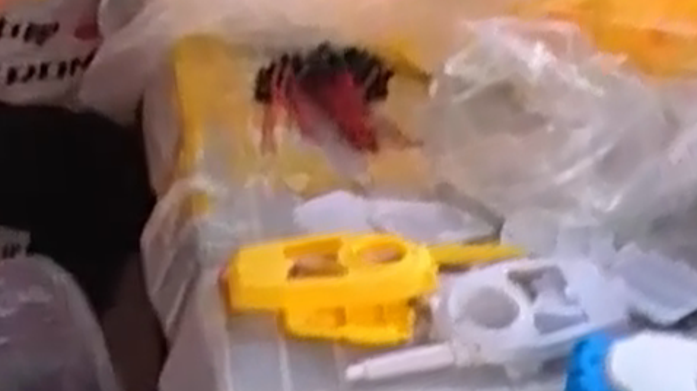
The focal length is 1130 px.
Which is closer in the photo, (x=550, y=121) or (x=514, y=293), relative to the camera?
(x=514, y=293)

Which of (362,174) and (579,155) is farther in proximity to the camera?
(362,174)

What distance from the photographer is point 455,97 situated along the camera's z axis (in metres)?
0.660

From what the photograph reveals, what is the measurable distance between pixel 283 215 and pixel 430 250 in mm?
97

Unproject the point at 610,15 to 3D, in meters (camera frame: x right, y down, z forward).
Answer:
(0.177, -0.122, 0.769)

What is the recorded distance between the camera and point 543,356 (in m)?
0.569

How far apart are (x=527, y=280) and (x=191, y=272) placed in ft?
0.652

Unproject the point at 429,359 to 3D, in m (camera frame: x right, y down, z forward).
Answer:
(0.040, 0.082, 0.566)

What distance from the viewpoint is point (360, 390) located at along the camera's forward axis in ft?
1.802

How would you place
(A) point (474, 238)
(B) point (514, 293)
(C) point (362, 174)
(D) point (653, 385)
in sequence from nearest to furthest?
(D) point (653, 385), (B) point (514, 293), (A) point (474, 238), (C) point (362, 174)

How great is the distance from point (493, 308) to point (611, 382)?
0.079 m

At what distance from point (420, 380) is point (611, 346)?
0.308 ft

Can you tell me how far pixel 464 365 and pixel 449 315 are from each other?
2.6 centimetres

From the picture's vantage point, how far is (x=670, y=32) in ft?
2.535

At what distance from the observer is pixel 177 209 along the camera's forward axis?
0.682m

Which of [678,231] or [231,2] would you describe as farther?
[231,2]

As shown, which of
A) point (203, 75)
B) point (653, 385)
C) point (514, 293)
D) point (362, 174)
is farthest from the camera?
point (203, 75)

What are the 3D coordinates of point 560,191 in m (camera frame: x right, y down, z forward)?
(0.119, -0.002, 0.634)

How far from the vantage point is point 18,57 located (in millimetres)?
1204

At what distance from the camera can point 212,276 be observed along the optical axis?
2.079 ft

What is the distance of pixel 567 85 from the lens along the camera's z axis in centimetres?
65.0

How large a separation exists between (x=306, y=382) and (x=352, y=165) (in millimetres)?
207

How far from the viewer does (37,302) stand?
726 mm
